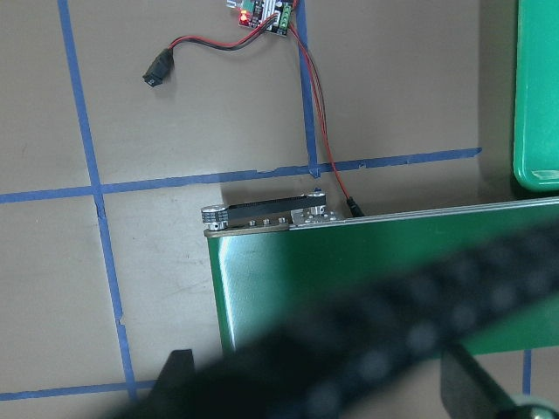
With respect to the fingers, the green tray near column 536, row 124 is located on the right.
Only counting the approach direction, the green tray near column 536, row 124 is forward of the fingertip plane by 292 millimeters.
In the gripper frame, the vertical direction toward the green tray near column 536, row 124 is up.
